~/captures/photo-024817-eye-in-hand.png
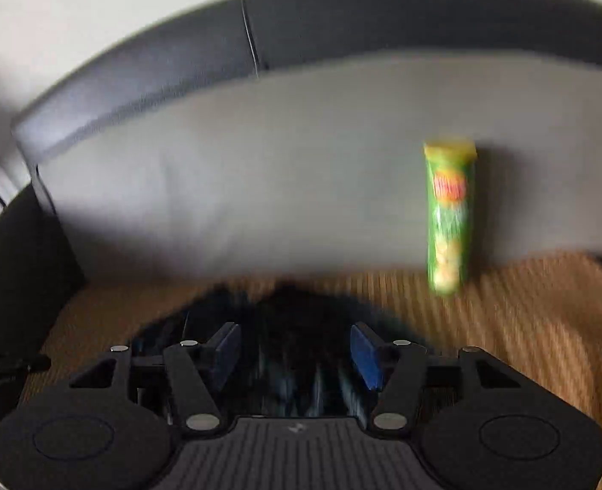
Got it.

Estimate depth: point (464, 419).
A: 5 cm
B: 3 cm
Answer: A
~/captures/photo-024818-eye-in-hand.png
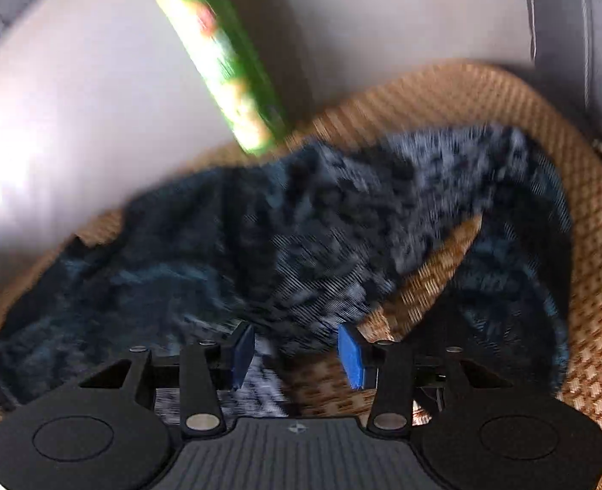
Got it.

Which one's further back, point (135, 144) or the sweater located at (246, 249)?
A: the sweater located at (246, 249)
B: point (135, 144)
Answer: B
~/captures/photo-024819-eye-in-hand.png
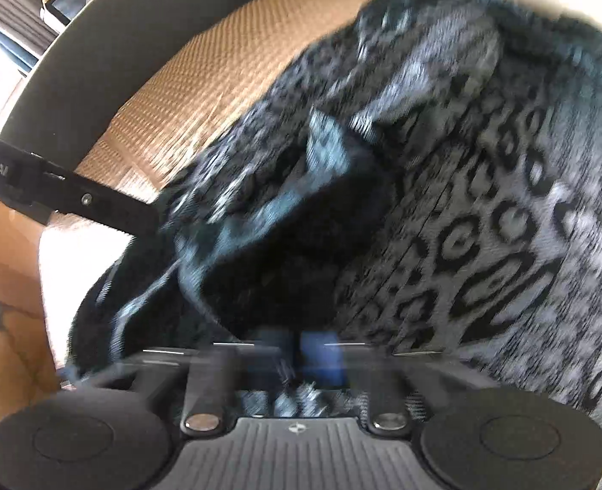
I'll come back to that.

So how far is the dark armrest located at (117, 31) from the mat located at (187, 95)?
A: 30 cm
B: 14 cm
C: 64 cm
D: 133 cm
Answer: A
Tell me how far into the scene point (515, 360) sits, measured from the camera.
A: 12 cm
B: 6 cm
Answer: A
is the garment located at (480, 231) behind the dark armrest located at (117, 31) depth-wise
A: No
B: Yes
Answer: A
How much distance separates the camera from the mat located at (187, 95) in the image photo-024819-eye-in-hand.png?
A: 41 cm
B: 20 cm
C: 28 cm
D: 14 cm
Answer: A
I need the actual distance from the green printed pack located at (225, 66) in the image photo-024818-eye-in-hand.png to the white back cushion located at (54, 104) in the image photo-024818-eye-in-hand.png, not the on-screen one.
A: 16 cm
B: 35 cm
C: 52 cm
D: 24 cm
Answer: D
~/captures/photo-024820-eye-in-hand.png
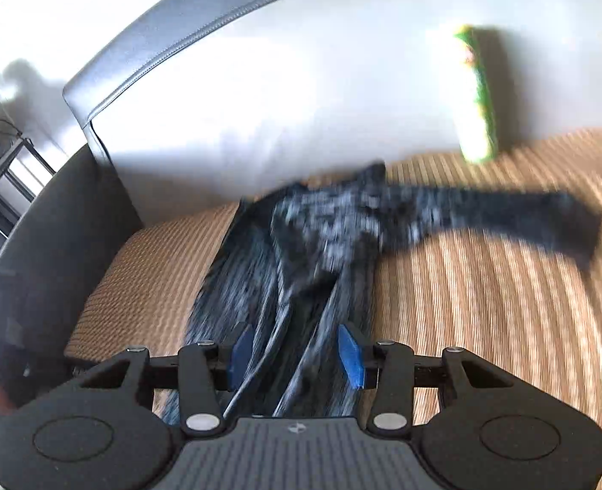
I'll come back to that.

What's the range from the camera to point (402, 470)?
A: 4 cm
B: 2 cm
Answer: A
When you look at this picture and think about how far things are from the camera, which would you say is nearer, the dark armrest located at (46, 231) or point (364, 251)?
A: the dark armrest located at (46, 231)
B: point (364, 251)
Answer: B
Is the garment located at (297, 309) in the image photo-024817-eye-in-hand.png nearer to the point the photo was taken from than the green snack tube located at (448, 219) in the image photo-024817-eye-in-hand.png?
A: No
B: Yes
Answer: A
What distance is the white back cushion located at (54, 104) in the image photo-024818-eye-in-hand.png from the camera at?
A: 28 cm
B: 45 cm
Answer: A
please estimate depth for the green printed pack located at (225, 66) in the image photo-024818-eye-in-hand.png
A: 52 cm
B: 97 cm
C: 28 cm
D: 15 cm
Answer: C
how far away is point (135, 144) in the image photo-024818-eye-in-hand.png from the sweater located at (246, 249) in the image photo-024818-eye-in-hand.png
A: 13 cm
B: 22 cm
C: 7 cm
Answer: B
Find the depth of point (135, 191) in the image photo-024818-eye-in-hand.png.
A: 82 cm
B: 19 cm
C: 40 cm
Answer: C
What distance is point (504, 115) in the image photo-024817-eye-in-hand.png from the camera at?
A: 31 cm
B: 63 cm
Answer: A
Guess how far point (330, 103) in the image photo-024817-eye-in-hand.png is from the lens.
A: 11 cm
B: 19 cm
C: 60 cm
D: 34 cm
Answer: D
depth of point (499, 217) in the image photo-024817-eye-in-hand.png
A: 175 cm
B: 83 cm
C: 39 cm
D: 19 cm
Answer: C
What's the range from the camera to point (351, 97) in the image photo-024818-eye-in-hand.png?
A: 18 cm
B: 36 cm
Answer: B
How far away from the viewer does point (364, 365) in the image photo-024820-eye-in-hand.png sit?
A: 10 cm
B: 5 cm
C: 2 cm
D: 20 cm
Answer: A
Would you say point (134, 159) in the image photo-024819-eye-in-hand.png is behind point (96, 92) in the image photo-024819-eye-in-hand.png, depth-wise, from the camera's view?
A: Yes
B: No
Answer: B
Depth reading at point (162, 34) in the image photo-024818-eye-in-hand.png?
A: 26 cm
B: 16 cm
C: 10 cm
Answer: A
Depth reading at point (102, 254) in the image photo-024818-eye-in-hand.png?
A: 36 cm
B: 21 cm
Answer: A
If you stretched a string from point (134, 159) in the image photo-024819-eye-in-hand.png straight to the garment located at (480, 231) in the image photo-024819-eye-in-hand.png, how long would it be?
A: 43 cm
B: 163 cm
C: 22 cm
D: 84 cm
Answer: A
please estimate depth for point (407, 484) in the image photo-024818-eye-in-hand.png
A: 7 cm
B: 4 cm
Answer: B
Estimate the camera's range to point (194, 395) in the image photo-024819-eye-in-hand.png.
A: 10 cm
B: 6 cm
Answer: B
